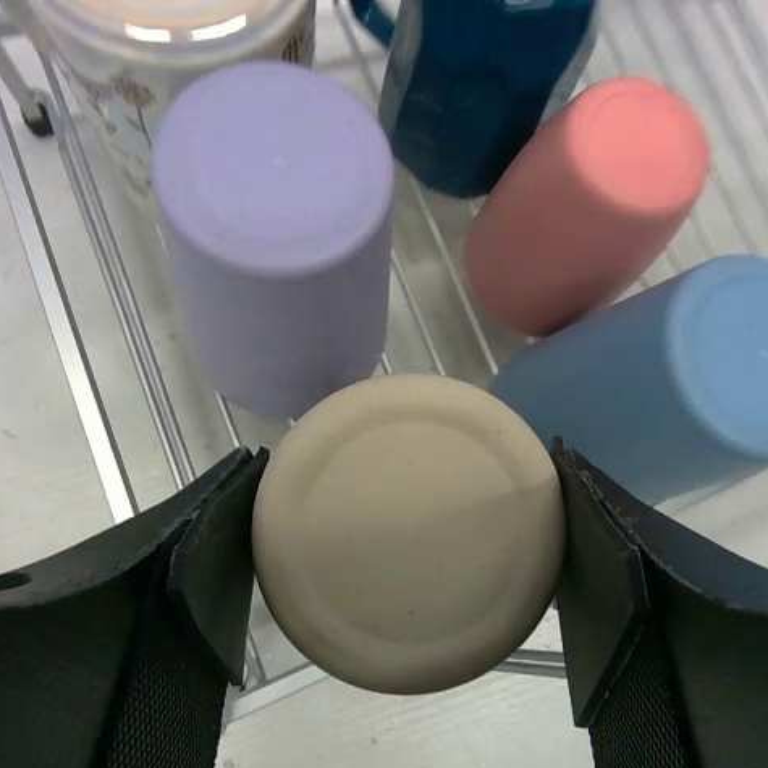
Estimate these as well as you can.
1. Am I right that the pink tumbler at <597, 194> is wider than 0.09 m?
Nope.
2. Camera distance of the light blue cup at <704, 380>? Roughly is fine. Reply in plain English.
I'd say 0.17 m.
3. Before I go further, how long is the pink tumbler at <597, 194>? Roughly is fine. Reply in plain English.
I make the pink tumbler at <597, 194> about 0.12 m.
